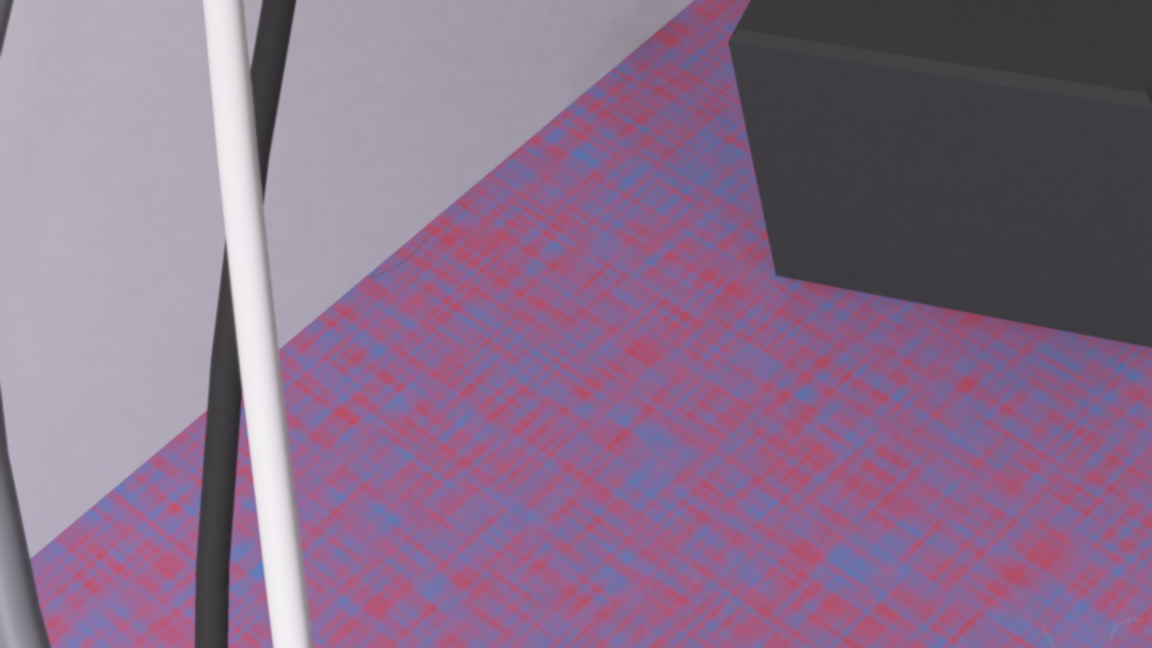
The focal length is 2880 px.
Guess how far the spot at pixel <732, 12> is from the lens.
It's about 71.6 centimeters away.

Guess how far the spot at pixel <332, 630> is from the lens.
It's about 61.2 centimeters away.

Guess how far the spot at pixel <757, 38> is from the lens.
It's about 59.6 centimeters away.

